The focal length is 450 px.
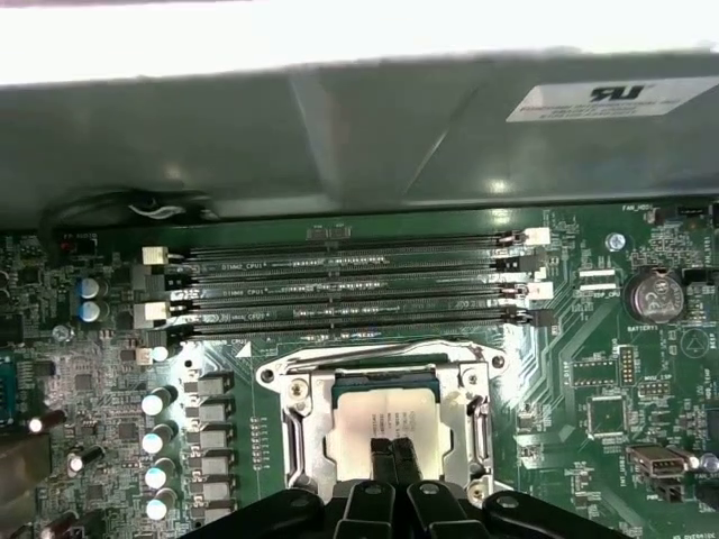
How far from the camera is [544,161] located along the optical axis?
0.117 metres

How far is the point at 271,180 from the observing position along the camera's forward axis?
0.133m

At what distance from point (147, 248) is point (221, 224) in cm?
3.1

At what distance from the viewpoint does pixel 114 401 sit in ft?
0.588

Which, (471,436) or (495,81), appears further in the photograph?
(471,436)

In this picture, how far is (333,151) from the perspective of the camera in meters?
0.104

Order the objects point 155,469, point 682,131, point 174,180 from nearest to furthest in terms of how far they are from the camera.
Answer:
point 682,131
point 174,180
point 155,469

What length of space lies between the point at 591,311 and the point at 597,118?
120 mm

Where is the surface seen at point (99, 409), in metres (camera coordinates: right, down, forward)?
(-0.105, 0.054, 0.179)

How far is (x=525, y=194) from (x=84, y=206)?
0.150 m

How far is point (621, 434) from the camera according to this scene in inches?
7.25

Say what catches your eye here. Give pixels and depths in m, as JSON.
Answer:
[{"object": "cpu cover", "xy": [388, 421], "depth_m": 0.173}]

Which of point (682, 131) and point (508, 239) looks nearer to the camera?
point (682, 131)

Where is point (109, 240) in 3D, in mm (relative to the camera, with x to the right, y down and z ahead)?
(-101, -14, 180)

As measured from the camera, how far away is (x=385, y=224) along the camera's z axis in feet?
0.593

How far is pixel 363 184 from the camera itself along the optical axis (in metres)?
0.139

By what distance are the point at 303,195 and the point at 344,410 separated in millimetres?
84

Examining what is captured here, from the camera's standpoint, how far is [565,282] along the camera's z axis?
0.184 m
